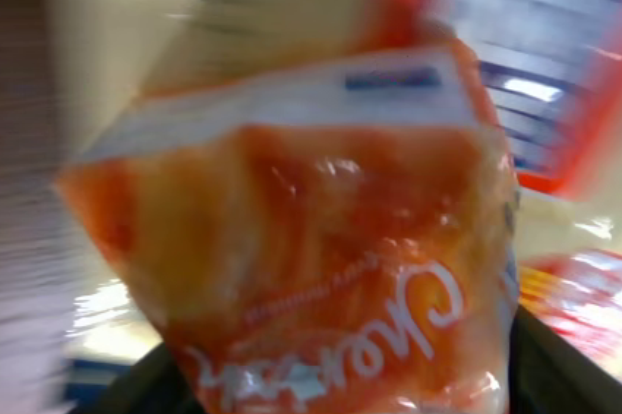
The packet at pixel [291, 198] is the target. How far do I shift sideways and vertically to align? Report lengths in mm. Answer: 9 mm left / 38 mm up.
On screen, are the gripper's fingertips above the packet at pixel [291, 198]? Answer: No.
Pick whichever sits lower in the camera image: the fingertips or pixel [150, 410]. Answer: Pixel [150, 410].
